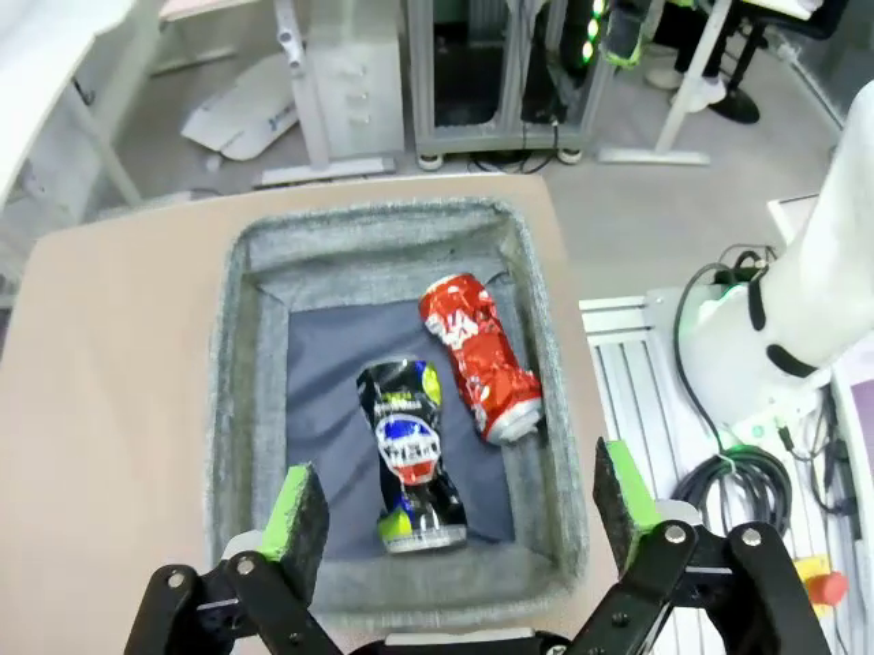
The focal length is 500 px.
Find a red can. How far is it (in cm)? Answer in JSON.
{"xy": [478, 358], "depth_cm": 34.5}
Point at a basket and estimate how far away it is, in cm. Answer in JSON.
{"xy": [247, 355], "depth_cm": 36.2}
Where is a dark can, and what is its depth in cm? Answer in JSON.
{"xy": [407, 457], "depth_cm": 30.4}
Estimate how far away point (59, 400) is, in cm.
37.0
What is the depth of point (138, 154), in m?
1.581
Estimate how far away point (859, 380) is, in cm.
46.4
